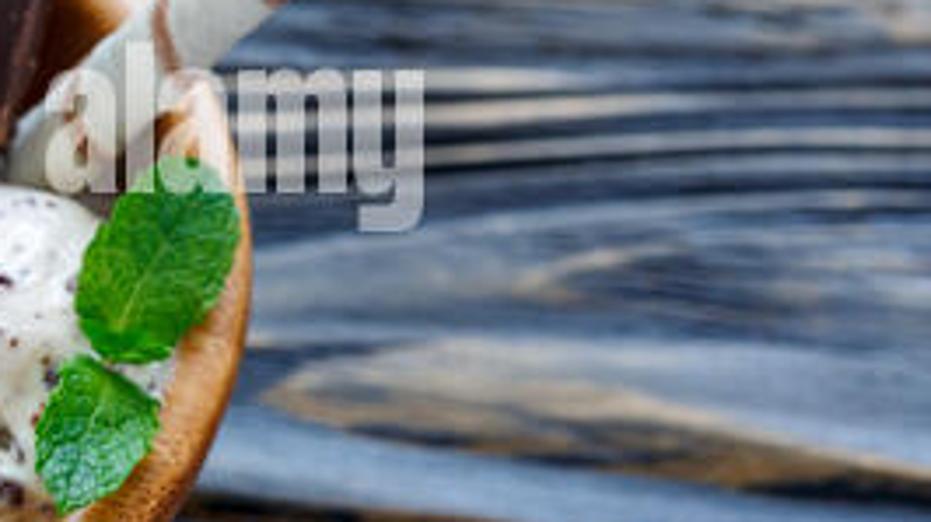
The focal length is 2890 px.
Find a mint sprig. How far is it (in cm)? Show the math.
Pixel: (134, 324)
Edge pixels: (61, 509), (197, 162)
Apparent size = √((197 - 61)² + (509 - 162)²) = 373 px
True size ≈ 4.1 cm
Depth = focal length × true size / apparent size = 2890 × 4.1 / 373 = 31.8 cm
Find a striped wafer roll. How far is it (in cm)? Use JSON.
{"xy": [187, 22], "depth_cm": 32.0}
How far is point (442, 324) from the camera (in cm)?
38.7
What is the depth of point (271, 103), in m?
0.398
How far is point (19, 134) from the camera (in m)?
0.343
